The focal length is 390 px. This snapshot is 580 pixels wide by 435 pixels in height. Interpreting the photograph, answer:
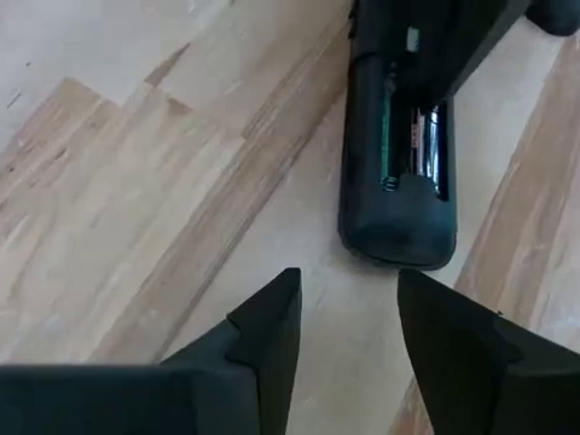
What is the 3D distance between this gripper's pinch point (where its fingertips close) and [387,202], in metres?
0.030

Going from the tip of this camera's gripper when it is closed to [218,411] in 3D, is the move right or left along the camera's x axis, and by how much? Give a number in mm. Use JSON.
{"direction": "left", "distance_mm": 26}

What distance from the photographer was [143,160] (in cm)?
13.8

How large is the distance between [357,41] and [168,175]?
84mm

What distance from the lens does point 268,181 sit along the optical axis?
0.138 meters

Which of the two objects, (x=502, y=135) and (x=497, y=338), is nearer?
(x=497, y=338)

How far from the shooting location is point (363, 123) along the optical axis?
13.1 cm

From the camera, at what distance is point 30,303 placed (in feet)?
0.399

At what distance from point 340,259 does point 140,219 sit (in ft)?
0.219

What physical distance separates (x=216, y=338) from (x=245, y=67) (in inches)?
4.52

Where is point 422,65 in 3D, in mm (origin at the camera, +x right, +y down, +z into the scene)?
(45, -51, 129)

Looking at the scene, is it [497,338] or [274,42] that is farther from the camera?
[274,42]

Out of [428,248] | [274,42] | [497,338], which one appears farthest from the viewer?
[274,42]

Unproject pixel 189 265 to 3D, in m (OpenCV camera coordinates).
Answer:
(-0.032, 0.015, 0.127)

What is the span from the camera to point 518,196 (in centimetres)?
14.2

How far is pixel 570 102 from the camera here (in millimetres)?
156

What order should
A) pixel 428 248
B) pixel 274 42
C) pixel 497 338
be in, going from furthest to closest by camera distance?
pixel 274 42, pixel 428 248, pixel 497 338

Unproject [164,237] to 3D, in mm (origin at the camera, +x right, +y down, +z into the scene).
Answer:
(-40, 6, 130)

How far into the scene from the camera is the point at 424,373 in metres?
0.086

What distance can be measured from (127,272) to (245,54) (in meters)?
0.091

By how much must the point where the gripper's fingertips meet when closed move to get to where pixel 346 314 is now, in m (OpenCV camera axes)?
(0.000, 0.012, 0.017)

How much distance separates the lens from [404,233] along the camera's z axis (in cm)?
12.0

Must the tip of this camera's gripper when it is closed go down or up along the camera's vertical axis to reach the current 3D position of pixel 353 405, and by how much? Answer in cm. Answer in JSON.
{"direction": "down", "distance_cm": 3.7}

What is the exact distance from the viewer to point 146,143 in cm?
14.0

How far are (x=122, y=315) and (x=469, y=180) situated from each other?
0.128 meters

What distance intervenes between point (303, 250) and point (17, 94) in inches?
4.49
